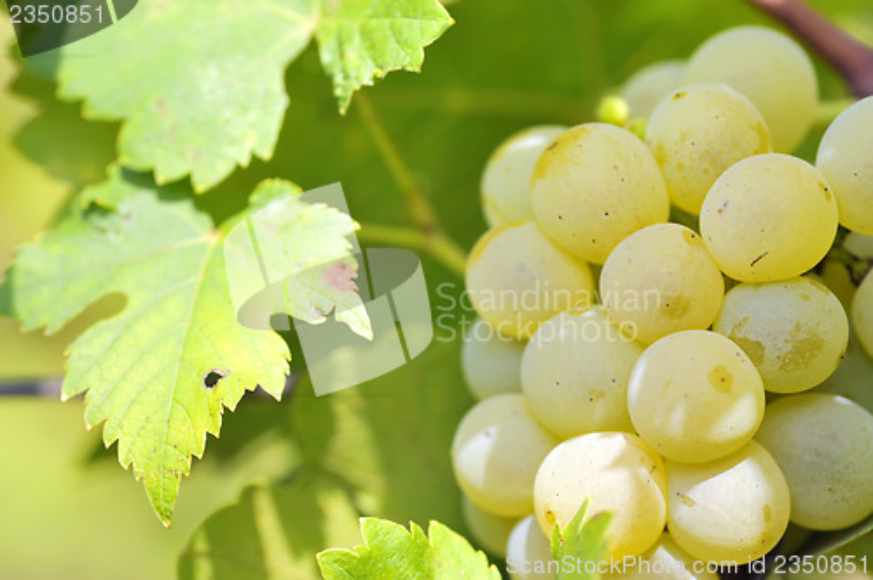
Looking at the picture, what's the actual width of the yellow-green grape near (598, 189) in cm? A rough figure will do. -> 2 centimetres
